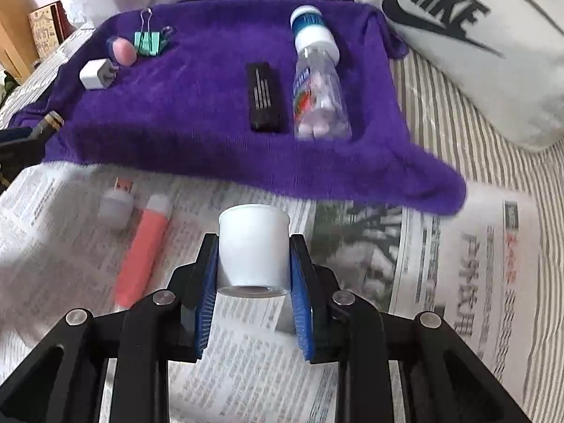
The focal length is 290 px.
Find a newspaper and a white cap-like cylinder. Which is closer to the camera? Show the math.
Newspaper: pixel (460, 273), depth ≈ 13.6 cm
White cap-like cylinder: pixel (254, 249), depth ≈ 10.0 cm
Comparison: 10.0 < 13.6
Closer to the camera: white cap-like cylinder
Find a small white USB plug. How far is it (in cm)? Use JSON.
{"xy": [116, 207], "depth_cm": 16.6}
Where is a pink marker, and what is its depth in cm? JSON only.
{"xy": [144, 254], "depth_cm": 16.1}
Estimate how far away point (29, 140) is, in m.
0.15
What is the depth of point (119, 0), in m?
0.34
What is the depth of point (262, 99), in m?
0.22
